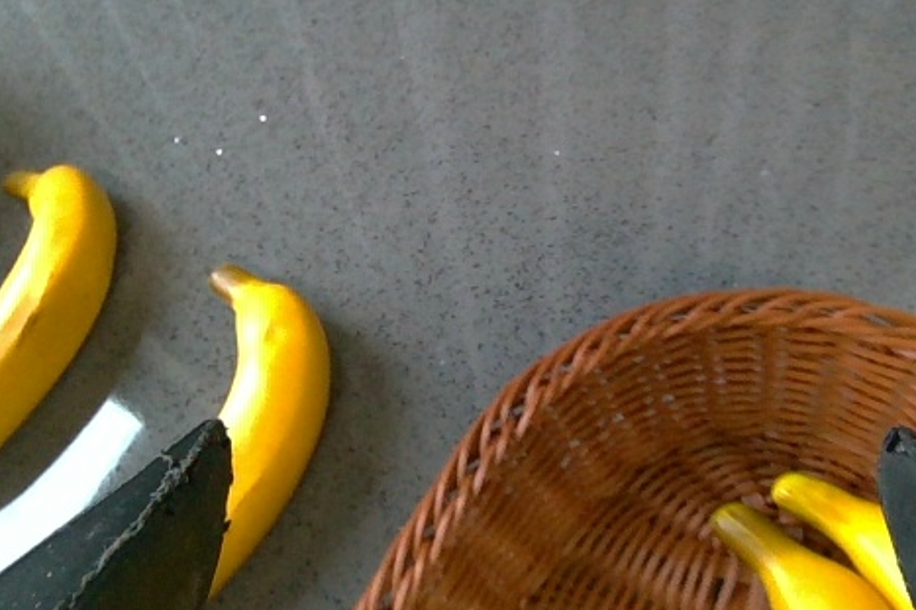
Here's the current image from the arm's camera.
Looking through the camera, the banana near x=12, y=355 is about 13.5in away.
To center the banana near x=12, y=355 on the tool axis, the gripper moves 8.7in to the left and 5.3in down.
